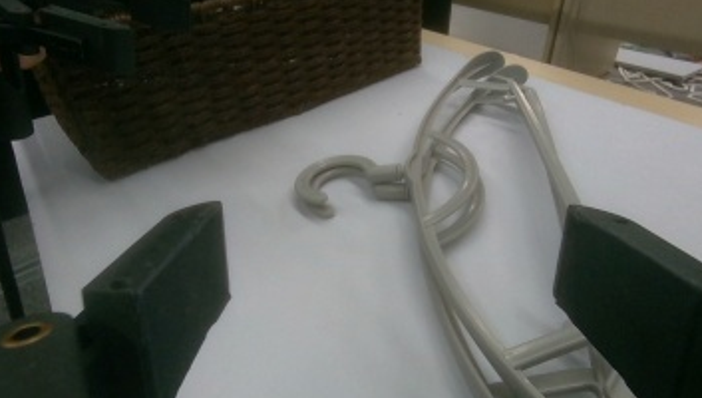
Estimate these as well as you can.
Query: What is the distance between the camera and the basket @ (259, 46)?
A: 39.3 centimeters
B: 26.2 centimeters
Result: A
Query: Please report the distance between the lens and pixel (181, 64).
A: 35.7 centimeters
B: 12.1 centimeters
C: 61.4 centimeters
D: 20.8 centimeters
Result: A
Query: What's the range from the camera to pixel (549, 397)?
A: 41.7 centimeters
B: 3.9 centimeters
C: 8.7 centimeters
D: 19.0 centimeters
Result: D
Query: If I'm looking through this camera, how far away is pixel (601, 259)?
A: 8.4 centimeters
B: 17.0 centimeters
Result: A
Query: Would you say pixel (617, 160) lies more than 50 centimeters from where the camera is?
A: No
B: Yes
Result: A
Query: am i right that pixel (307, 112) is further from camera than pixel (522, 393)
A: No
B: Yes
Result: B
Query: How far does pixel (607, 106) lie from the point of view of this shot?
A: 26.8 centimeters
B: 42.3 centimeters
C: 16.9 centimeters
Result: B
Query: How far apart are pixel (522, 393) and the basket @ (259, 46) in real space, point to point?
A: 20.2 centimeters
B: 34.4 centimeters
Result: B
